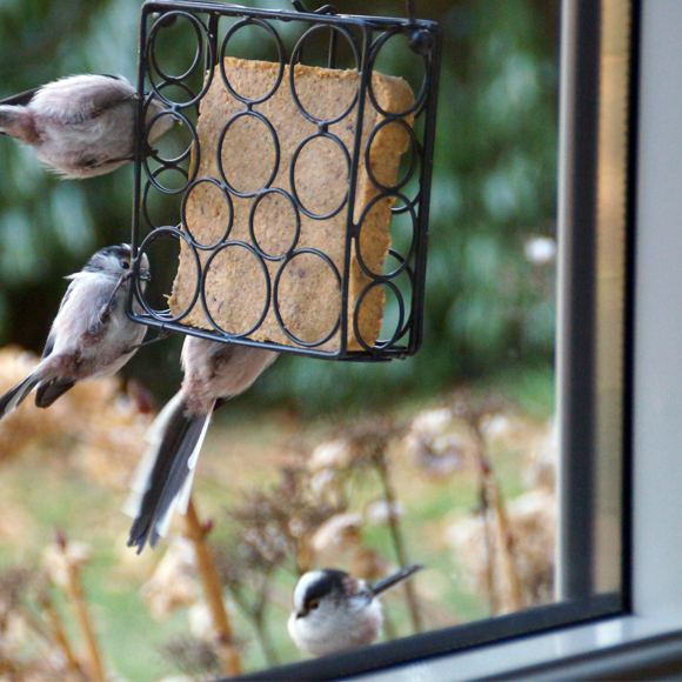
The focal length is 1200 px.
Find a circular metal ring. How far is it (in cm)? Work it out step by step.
Location: (296, 60)
Opposite edges: (318, 125), (327, 24)
Apparent size = sqrt((327 - 318)**2 + (125 - 24)**2) = 101 px
Actual size ~ 4.4 cm
Depth = focal length * actual size / apparent size = 1200 * 4.4 / 101 = 52.3 cm
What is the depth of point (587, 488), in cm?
86.5
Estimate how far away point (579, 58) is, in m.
0.834
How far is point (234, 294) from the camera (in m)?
0.552
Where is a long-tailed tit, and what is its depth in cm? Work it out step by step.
Location: (187, 430)
Opposite edges: (128, 543), (232, 343)
Apparent size = sqrt((232 - 128)**2 + (543 - 343)**2) = 225 px
Actual size ~ 11.1 cm
Depth = focal length * actual size / apparent size = 1200 * 11.1 / 225 = 59.2 cm
